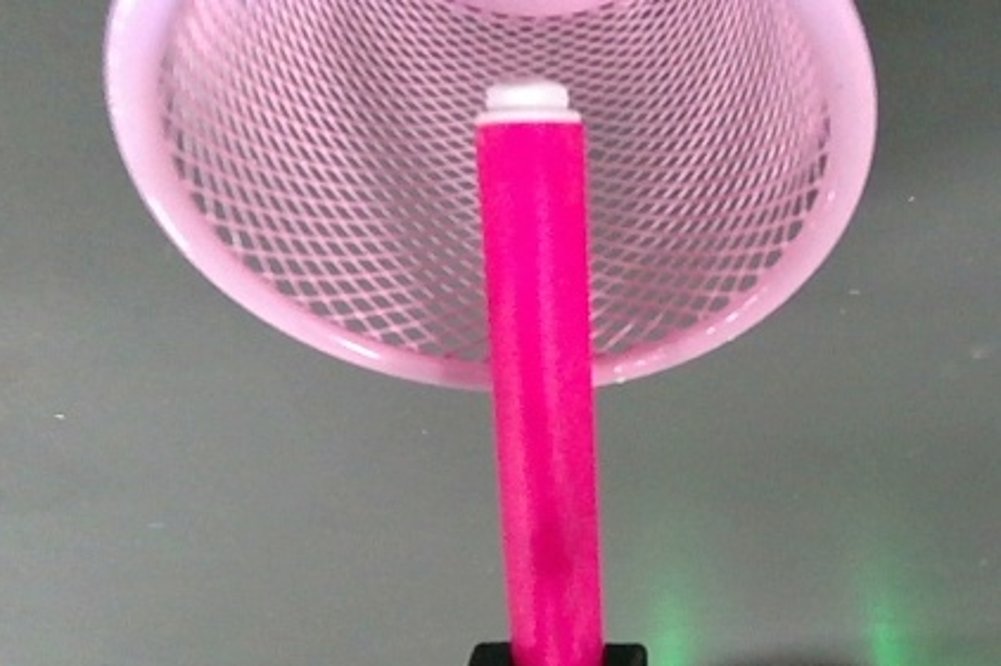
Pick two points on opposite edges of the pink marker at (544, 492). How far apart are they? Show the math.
Physical size ≈ 1.4 cm
Edge pixels: (501, 494), (594, 491)
Size in the image = √((594 − 501)² + (494 − 491)²) = 93 px
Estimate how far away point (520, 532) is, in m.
0.136
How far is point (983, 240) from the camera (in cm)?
26.6
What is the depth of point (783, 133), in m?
0.133
